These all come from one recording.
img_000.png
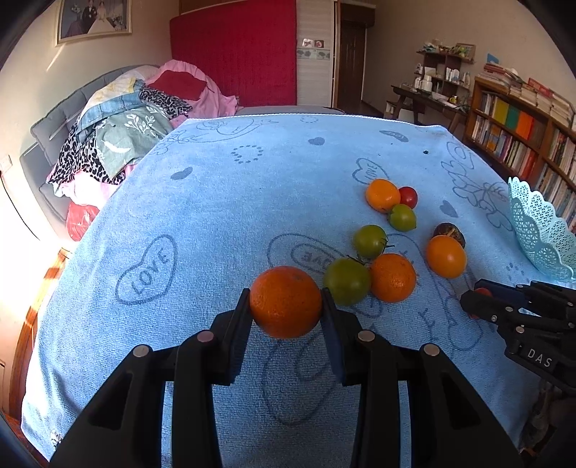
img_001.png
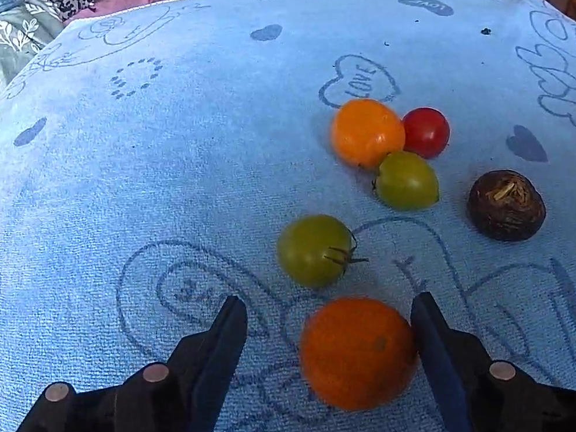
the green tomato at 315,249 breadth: 28 millimetres
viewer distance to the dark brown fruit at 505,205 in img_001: 151 millimetres
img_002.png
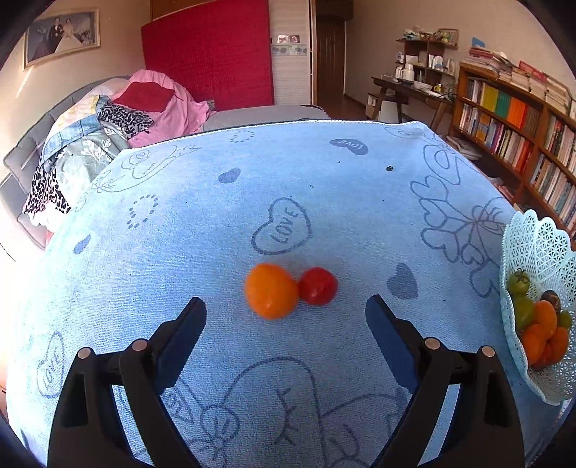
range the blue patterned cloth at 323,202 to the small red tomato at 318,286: 122 millimetres
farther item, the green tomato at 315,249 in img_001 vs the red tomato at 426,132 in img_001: The red tomato
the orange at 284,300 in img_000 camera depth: 96 millimetres
